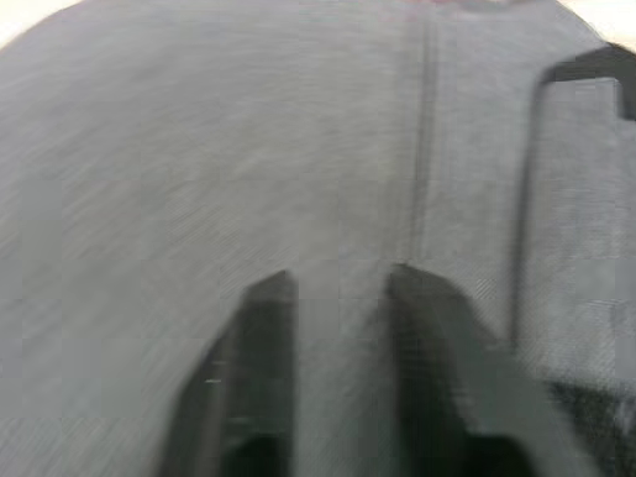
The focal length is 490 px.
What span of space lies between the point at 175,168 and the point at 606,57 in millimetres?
141

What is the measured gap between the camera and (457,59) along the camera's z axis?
0.165 m

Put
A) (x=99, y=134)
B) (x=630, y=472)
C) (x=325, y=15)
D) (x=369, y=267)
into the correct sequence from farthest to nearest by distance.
(x=325, y=15)
(x=99, y=134)
(x=369, y=267)
(x=630, y=472)

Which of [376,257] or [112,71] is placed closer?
[376,257]

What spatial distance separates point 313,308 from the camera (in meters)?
0.098

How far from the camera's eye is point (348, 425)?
8.3 centimetres

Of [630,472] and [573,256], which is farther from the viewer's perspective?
[573,256]

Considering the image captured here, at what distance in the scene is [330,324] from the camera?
3.75 inches

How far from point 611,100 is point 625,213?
0.045 meters

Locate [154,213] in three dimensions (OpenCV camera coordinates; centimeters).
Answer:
(-4.0, -0.6, 11.7)

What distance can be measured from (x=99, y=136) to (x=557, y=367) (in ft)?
0.428

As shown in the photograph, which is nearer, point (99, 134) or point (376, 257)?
point (376, 257)

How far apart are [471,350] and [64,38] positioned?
0.208 metres

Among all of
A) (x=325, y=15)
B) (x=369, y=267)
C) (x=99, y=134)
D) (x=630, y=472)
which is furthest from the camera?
(x=325, y=15)

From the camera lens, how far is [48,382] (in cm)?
8.7

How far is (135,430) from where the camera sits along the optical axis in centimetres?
8.2

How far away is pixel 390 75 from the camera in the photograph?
15.8 cm

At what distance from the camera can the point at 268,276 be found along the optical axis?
0.328 ft

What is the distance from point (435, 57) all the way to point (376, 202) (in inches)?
3.03

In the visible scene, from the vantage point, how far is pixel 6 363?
0.295ft

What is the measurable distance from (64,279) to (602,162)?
0.130m

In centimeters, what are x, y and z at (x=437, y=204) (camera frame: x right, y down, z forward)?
(2.8, -0.8, 11.5)

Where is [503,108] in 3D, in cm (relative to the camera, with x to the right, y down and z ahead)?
(5.3, -3.7, 14.1)
